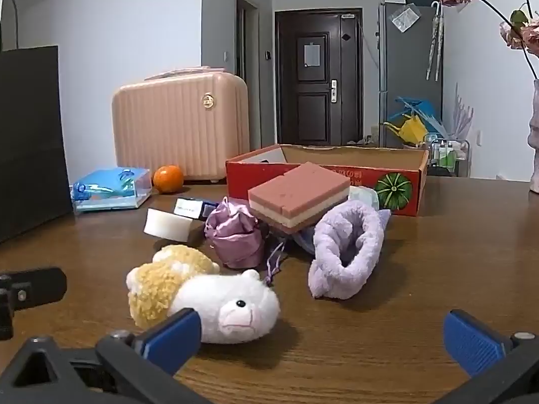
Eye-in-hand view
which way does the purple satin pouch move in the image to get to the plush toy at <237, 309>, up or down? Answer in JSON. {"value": "down"}
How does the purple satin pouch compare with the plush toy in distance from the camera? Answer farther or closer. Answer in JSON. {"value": "farther"}
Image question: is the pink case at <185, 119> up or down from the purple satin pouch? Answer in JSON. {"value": "up"}
